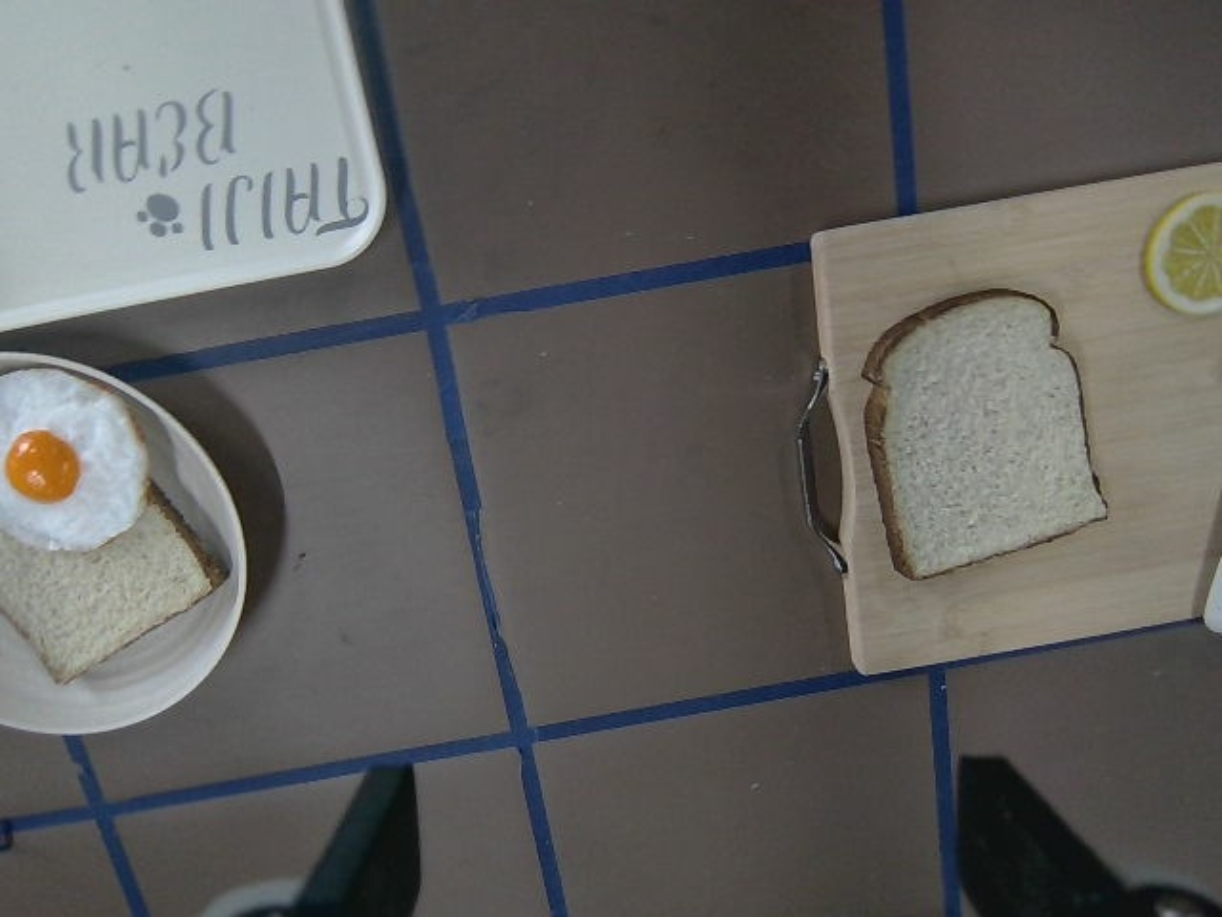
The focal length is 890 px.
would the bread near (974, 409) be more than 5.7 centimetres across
Yes.

